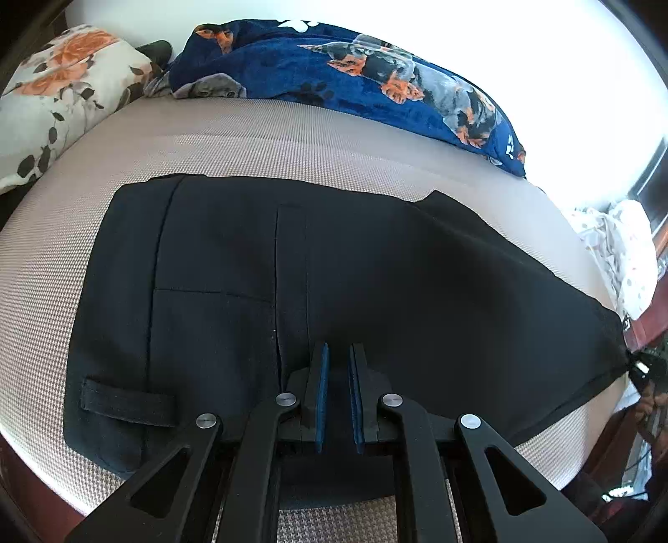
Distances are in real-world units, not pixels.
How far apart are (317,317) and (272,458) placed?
89 millimetres

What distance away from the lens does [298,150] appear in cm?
27.7

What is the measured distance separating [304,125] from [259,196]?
237mm

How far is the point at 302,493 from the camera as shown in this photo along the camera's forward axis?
9.0cm

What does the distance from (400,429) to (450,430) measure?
0.017m

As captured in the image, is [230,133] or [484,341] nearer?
[484,341]

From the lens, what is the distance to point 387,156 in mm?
333

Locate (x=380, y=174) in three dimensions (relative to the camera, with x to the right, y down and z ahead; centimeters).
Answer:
(5.4, -12.7, 29.5)

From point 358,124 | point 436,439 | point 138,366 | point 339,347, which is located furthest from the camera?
point 358,124

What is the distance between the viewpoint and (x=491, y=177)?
450 millimetres

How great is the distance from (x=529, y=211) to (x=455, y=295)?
458mm

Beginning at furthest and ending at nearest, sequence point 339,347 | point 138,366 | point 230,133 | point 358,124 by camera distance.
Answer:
point 358,124 → point 230,133 → point 339,347 → point 138,366

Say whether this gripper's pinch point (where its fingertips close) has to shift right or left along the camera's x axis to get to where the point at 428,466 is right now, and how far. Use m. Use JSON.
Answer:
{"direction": "right", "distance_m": 0.022}

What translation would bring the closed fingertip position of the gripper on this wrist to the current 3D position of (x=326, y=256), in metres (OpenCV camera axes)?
(-0.006, -0.048, 0.023)

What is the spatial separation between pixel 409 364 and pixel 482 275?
98mm

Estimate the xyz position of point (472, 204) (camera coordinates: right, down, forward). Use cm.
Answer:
(20.3, -11.0, 33.4)

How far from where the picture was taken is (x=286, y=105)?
0.362 meters

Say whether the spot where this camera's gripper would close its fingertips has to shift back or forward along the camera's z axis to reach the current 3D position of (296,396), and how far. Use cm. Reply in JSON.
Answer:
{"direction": "back", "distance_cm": 5.3}

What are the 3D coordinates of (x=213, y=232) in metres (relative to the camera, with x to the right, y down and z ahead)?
(-0.072, -0.027, 0.137)

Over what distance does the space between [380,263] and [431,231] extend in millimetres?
62

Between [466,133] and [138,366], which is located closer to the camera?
[138,366]

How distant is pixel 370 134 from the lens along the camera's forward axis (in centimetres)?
36.7

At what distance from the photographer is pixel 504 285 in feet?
0.588

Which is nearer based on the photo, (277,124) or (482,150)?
(277,124)

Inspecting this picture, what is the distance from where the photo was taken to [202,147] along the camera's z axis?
23.8 cm

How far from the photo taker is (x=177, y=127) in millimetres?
254

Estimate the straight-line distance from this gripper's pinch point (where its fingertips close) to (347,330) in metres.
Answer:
0.011
